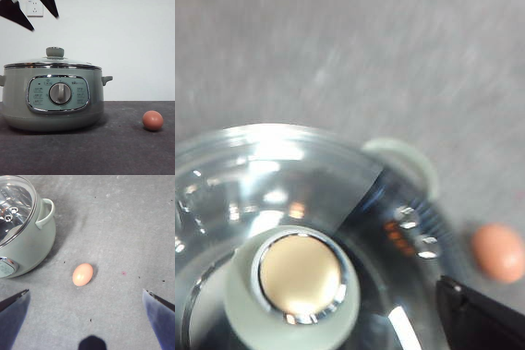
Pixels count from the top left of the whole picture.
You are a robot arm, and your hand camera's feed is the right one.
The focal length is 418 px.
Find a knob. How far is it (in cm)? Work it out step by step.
Pixel: (300, 291)
Opposite edges: (272, 244), (328, 307)
Size in pixels = √((328 − 272)² + (307 − 244)²) = 84 px
Actual size ≈ 3.9 cm
Depth = focal length × actual size / size in pixels = 418 × 3.9 / 84 = 19.4 cm
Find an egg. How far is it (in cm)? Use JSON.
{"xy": [500, 253], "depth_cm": 39.7}
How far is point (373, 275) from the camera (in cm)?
32.3
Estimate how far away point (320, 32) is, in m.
0.535
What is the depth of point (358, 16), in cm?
55.8
